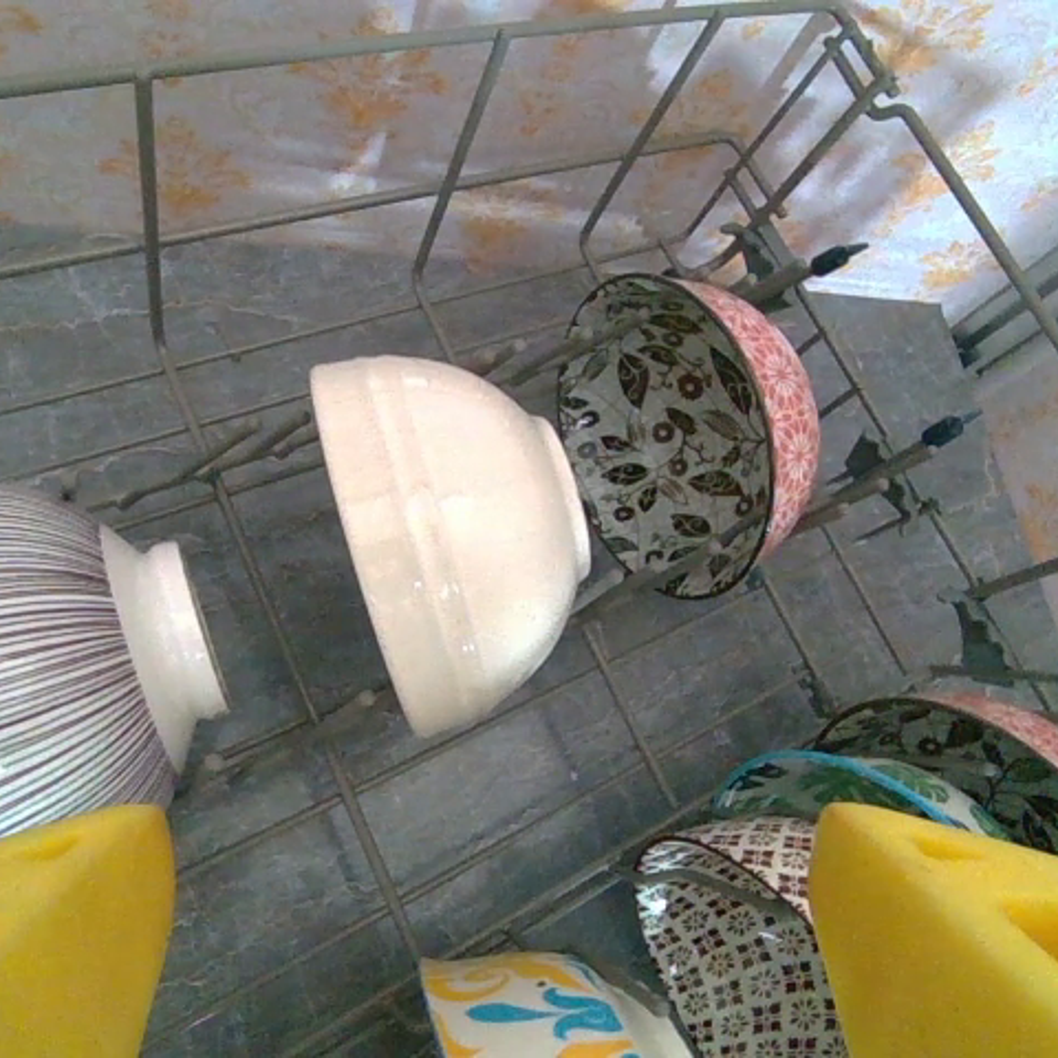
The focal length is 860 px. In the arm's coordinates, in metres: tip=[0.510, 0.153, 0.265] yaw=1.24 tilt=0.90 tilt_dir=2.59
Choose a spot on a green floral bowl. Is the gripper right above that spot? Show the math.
Green floral bowl: at (794, 781)
Going straight down, the gripper lands at: (313, 882)
Offset right in the image ≈ 0.150 m
Offset up in the image ≈ 0.030 m
Image right, in the arm's axes = (cos(yaw), sin(yaw)) = (cos(1.24), sin(1.24)) = (0.325, 0.946)
Image up, in the arm's axes = (-sin(yaw), cos(yaw)) = (-0.946, 0.325)
Move = offset right × image right + offset up × image up = 0.150 × (0.325, 0.946) + 0.030 × (-0.946, 0.325) = (0.020, 0.152) m
New position = tip + move = (0.510, 0.153) + (0.020, 0.152) = (0.530, 0.305) m
Distance to move = √(0.020² + 0.152²) = 0.153 m
Lined up (within 0.02 m)? 0.153 ≥ 0.02, so no
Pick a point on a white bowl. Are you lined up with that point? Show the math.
White bowl: at (450, 483)
Going straight down, the gripper lands at: (313, 882)
Offset right in the image ≈ 0.014 m
Offset up in the image ≈ 0.091 m
Image right, in the arm's axes = (cos(yaw), sin(yaw)) = (cos(1.24), sin(1.24)) = (0.325, 0.946)
Image up, in the arm's axes = (-sin(yaw), cos(yaw)) = (-0.946, 0.325)
Move = offset right × image right + offset up × image up = 0.014 × (0.325, 0.946) + 0.091 × (-0.946, 0.325) = (-0.082, 0.043) m
New position = tip + move = (0.510, 0.153) + (-0.082, 0.043) = (0.428, 0.196) m
Distance to move = √((-0.082)² + 0.043²) = 0.093 m
Lined up (within 0.02 m)? 0.093 ≥ 0.02, so no
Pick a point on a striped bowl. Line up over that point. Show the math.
Striped bowl: at (49, 666)
Going straight down, the gripper lands at: (313, 882)
Offset right in the image ≈ -0.071 m
Offset up in the image ≈ 0.040 m
Image right, in the arm's axes = (cos(yaw), sin(yaw)) = (cos(1.24), sin(1.24)) = (0.325, 0.946)
Image up, in the arm's axes = (-sin(yaw), cos(yaw)) = (-0.946, 0.325)
Move = offset right × image right + offset up × image up = -0.071 × (0.325, 0.946) + 0.040 × (-0.946, 0.325) = (-0.061, -0.054) m
New position = tip + move = (0.510, 0.153) + (-0.061, -0.054) = (0.449, 0.099) m
Distance to move = √((-0.061)² + (-0.054)²) = 0.081 m
Lined up before moving (within 0.02 m)? 0.081 ≥ 0.02, so no
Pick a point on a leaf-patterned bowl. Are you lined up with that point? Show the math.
Leaf-patterned bowl: at (691, 430)
Going straight down, the gripper lands at: (313, 882)
Offset right in the image ≈ 0.133 m
Offset up in the image ≈ 0.169 m
Image right, in the arm's axes = (cos(yaw), sin(yaw)) = (cos(1.24), sin(1.24)) = (0.325, 0.946)
Image up, in the arm's axes = (-sin(yaw), cos(yaw)) = (-0.946, 0.325)
Move = offset right × image right + offset up × image up = 0.133 × (0.325, 0.946) + 0.169 × (-0.946, 0.325) = (-0.117, 0.181) m
New position = tip + move = (0.510, 0.153) + (-0.117, 0.181) = (0.393, 0.334) m
Distance to move = √((-0.117)² + 0.181²) = 0.216 m
Lined up (within 0.02 m)? 0.216 ≥ 0.02, so no
